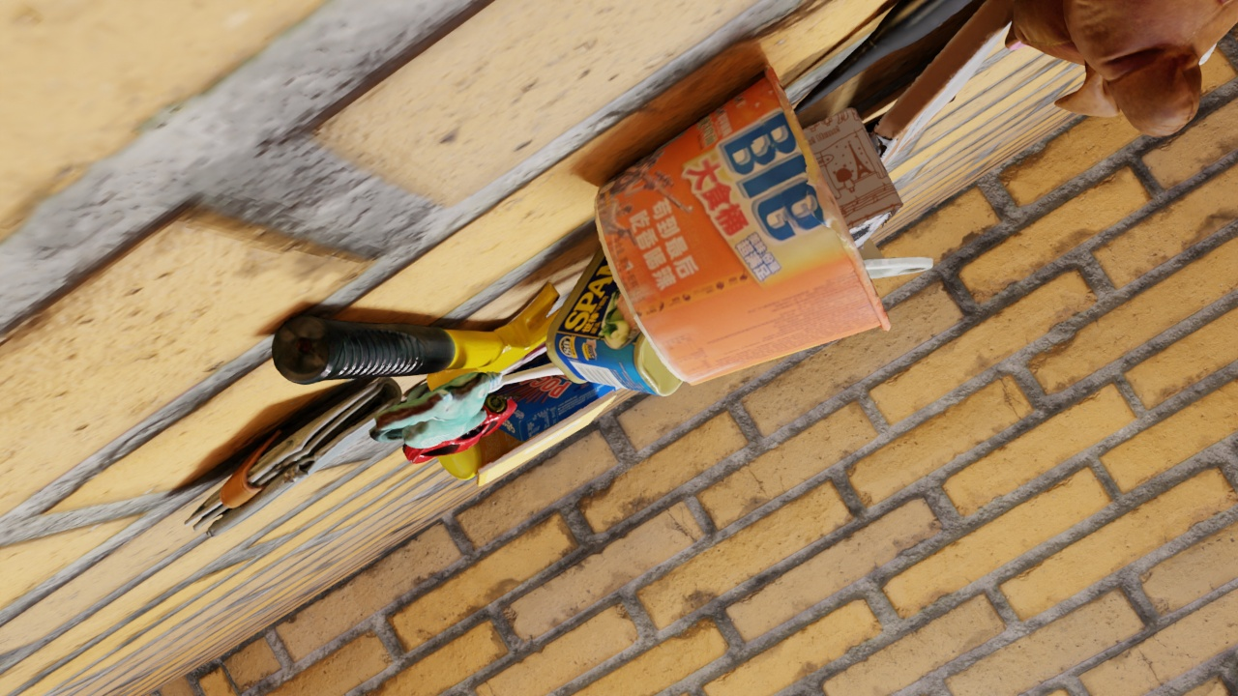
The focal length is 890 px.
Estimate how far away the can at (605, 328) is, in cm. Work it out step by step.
Opposite edges: (594, 255), (677, 390)
Physical size parallel to the image plane ≈ 10.5 cm
Size in pixels = √((677 − 594)² + (390 − 255)²) = 158 px
Depth = focal length × physical size / size in pixels = 890 × 10.5 / 158 = 59.1 cm
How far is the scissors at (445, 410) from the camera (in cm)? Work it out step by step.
Opposite edges: (373, 429), (504, 383)
Physical size parallel to the image plane ≈ 12.3 cm
Size in pixels = √((504 − 373)² + (429 − 383)²) = 139 px
Depth = focal length × physical size / size in pixels = 890 × 12.3 / 139 = 78.8 cm
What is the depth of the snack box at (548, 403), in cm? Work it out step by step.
Opposite edges: (517, 440), (609, 386)
Physical size parallel to the image plane ≈ 10.9 cm
Size in pixels = √((609 − 517)² + (440 − 386)²) = 107 px
Depth = focal length × physical size / size in pixels = 890 × 10.9 / 107 = 90.7 cm
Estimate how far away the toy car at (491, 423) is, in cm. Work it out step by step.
Opposite edges: (408, 461), (514, 401)
Physical size parallel to the image plane ≈ 10.5 cm
Size in pixels = √((514 − 408)² + (461 − 401)²) = 122 px
Depth = focal length × physical size / size in pixels = 890 × 10.5 / 122 = 76.6 cm
